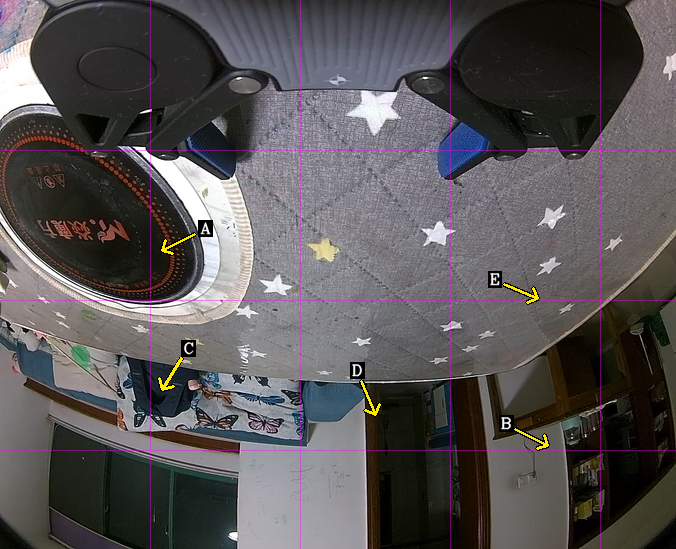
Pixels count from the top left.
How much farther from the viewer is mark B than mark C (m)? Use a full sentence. Behind mark C, at a greater camera distance, sits mark B, by 0.471 meters.
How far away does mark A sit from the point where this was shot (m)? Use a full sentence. Mark A sits 0.213 meters from the camera.
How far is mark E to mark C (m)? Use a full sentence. Taking depth into account, mark E and mark C are 1.450 meters apart.
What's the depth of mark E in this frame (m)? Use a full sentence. Judging by eye, mark E is 0.263 meters from the camera.
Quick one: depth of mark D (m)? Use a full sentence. From the lens, mark D is about 1.759 meters away.
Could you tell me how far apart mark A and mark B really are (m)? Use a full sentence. The direct distance between mark A and mark B works out to 2.684 meters.
